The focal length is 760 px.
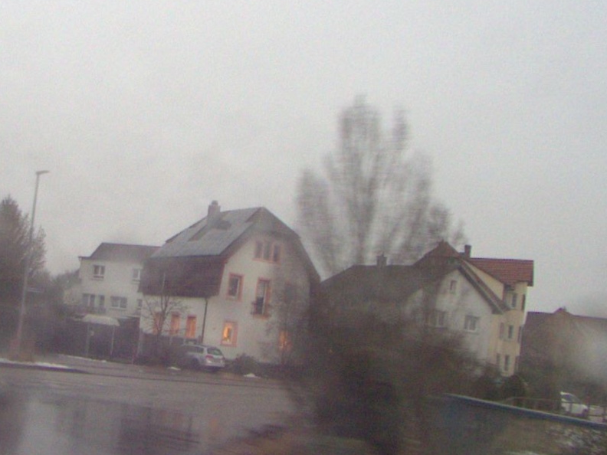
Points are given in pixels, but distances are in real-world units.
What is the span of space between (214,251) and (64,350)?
41.0 feet

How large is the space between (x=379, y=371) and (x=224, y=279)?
38.5 meters

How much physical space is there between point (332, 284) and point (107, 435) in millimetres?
57856

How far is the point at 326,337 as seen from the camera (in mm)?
14756

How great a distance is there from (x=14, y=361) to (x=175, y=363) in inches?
640

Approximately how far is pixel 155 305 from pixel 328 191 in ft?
137

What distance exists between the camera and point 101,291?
69209 millimetres

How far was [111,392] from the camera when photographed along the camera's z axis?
18894 millimetres

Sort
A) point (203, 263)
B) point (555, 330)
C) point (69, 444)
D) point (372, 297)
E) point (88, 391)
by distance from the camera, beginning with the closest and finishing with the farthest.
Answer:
point (69, 444)
point (372, 297)
point (88, 391)
point (203, 263)
point (555, 330)

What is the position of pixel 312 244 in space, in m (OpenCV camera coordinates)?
(0.13, 0.30, 13.54)

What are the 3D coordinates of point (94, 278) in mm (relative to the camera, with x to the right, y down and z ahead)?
(-19645, 4445, 69842)

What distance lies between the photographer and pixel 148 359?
42.4 metres

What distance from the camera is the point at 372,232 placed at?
43.0 ft

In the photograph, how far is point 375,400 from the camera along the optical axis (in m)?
10.6

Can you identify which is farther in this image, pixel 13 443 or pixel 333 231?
pixel 13 443

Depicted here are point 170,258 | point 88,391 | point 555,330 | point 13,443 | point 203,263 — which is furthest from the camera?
point 555,330

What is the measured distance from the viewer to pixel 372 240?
1301cm

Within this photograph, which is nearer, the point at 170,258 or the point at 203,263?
the point at 170,258

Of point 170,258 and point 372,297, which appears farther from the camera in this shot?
point 170,258

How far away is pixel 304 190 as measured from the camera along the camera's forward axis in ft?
47.0

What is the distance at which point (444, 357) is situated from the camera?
635 inches

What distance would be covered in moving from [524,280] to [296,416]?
67.8 meters

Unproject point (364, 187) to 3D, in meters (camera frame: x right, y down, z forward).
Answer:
(1.00, -0.65, 13.79)
